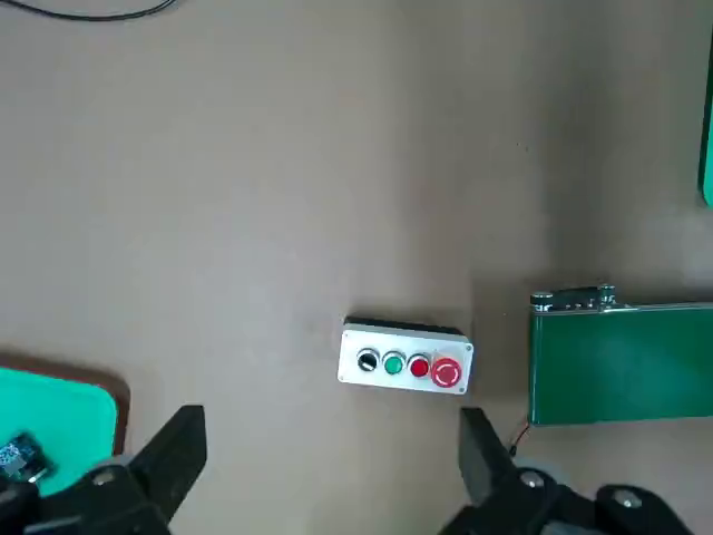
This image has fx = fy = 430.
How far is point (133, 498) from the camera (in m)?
0.088
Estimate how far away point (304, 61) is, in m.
0.562
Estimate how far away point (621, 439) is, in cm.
65.0
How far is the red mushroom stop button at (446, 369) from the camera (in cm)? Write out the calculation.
Physical size ≈ 3.8 cm
Opposite edges: (446, 357), (446, 387)
Size in pixels = 387 - 357 = 30 px
Depth = focal length · physical size / size in pixels = 430 · 3.8 / 30 = 54.5 cm
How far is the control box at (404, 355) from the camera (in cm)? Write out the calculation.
Physical size ≈ 17.0 cm
Opposite edges: (341, 349), (472, 363)
Size in pixels = √((472 - 341)² + (363 - 349)²) = 132 px
Depth = focal length · physical size / size in pixels = 430 · 17.0 / 132 = 55.4 cm
